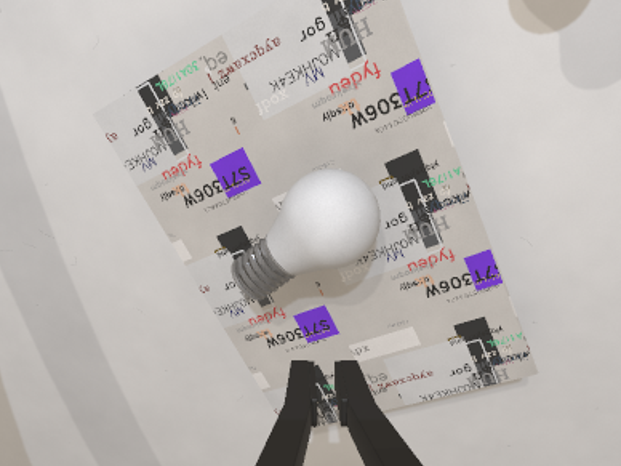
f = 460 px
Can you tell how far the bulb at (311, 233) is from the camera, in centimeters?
20.0 centimeters

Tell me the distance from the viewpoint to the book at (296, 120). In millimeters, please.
230 millimeters

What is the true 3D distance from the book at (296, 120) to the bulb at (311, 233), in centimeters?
6.3 centimeters

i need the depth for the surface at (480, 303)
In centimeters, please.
25.4 centimeters

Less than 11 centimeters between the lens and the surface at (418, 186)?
no

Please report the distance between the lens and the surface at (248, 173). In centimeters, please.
24.3 centimeters

